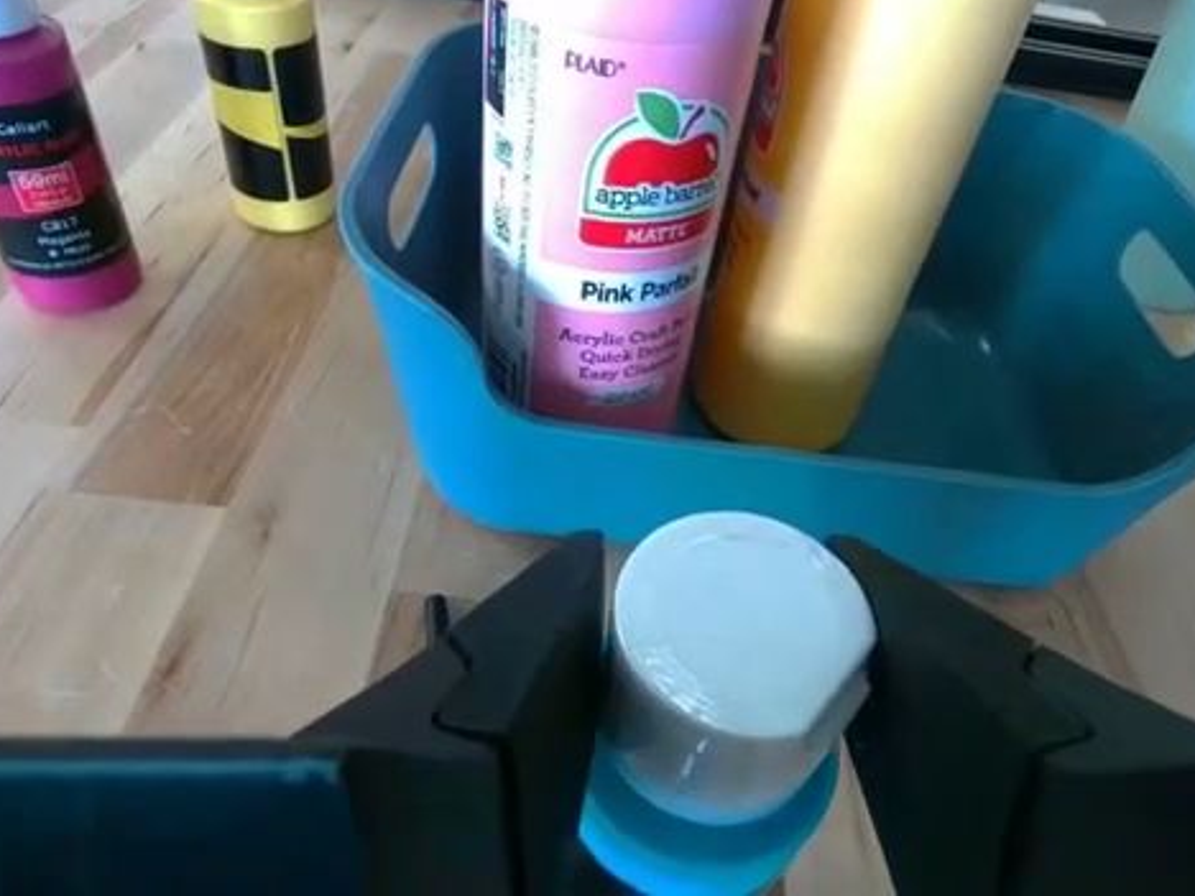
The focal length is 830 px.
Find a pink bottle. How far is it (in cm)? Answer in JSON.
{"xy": [621, 54], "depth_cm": 12.8}
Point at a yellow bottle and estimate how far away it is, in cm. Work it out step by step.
Position in the image: (282, 182)
Edge pixels: (216, 110), (322, 92)
Apparent span = √((322 − 216)² + (110 − 92)²) = 108 px
Real span ≈ 3.2 cm
Depth = focal length × real span / apparent span = 830 × 3.2 / 108 = 24.6 cm
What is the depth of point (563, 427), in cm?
16.4
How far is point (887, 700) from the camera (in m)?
0.083
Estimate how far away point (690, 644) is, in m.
0.077
